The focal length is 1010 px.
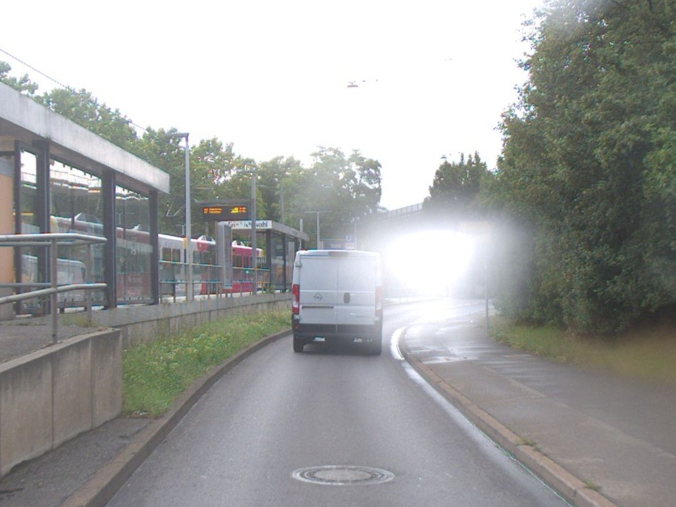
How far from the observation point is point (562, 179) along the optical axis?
57.3 ft

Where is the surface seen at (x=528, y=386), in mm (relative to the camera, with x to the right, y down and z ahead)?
(2613, 1733, 13822)

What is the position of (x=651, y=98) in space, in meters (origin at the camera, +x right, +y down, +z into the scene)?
(4.90, -2.31, 15.84)

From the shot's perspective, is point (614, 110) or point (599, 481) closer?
point (599, 481)

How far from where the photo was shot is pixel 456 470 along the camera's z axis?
8.40m

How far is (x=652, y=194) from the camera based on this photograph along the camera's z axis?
14.1 m

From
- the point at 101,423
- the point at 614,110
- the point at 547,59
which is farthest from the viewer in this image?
the point at 547,59

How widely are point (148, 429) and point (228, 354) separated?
8723mm

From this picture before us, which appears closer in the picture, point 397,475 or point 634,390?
point 397,475

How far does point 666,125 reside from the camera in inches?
575

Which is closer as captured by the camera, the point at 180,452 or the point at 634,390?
the point at 180,452

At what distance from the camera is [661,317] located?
18.0m

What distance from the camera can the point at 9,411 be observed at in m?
7.13

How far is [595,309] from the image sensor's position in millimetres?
19057

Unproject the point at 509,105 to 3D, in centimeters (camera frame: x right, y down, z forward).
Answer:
(352, -290, 2084)

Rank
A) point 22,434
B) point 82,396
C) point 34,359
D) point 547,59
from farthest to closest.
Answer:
point 547,59
point 82,396
point 34,359
point 22,434

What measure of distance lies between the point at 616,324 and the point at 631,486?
1221 cm

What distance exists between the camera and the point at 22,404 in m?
7.45

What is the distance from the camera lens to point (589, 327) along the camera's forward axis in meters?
19.3

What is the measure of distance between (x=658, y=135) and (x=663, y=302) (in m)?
4.90

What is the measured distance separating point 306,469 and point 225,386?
22.0 feet

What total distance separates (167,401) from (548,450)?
4314 millimetres

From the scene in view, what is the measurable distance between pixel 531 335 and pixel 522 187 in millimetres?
3745
